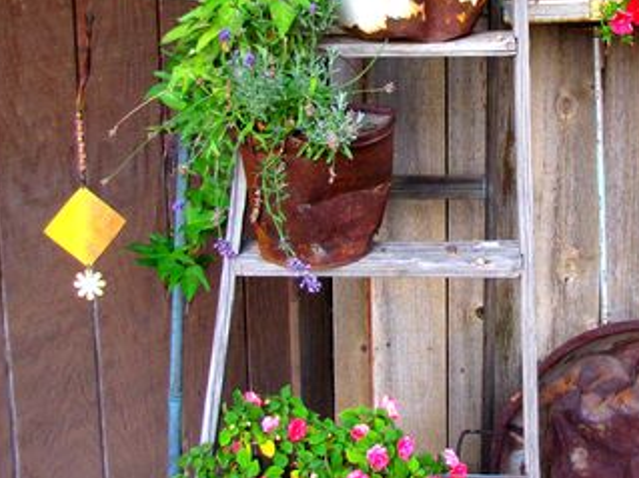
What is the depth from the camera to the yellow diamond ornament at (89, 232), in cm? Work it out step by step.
Opposite edges: (104, 200), (63, 252)
Real size parallel to the image plane: about 11.6 cm
Apparent size = sqrt((104 - 63)^2 + (252 - 200)^2) = 66 px
Focal length: about 1350 px
Depth = focal length * real size / apparent size = 1350 * 11.6 / 66 = 237.3 cm
